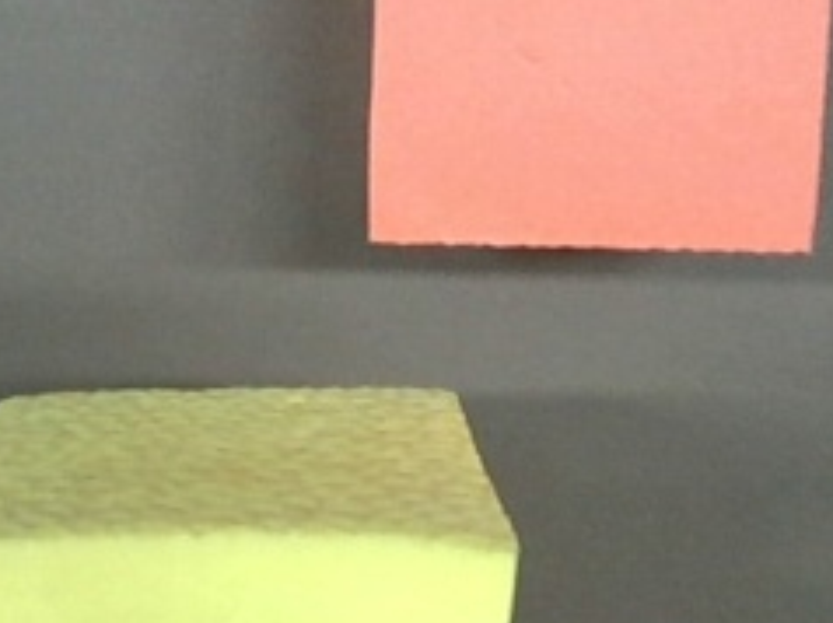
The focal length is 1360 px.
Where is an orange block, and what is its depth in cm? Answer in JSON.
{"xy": [603, 15], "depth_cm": 18.0}
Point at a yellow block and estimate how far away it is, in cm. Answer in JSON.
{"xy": [204, 589], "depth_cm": 11.8}
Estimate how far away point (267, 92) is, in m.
0.24
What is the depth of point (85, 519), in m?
0.12
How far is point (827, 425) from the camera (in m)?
0.24
